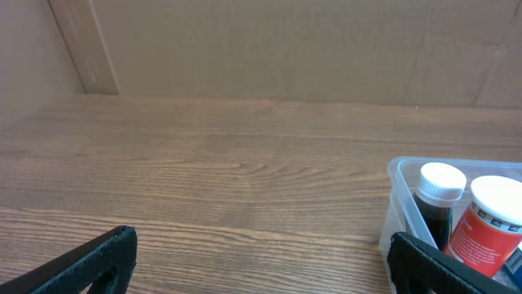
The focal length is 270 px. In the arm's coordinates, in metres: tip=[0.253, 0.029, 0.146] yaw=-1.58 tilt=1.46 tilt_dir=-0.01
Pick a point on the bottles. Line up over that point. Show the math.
Bottles: pixel (438, 196)
Where the gripper would land: below the picture
Gap right in the picture ≈ 0.127 m
Gap up in the picture ≈ 0.078 m
Picture right, in the arm's axes = (cos(yaw), sin(yaw)) = (cos(-1.58), sin(-1.58)) = (-0.009, -1.000)
Picture up, in the arm's axes = (-sin(yaw), cos(yaw)) = (1.000, -0.009)
Move = gap right × picture right + gap up × picture up = 0.127 × (-0.009, -1.000) + 0.078 × (1.000, -0.009) = (0.077, -0.128) m
Target = tip + move = (0.253, 0.029) + (0.077, -0.128) = (0.330, -0.099) m
Length of the move = √(0.077² + (-0.128)²) = 0.149 m
Lined up to begin with (within 0.02 m)? 0.149 ≥ 0.02, so no
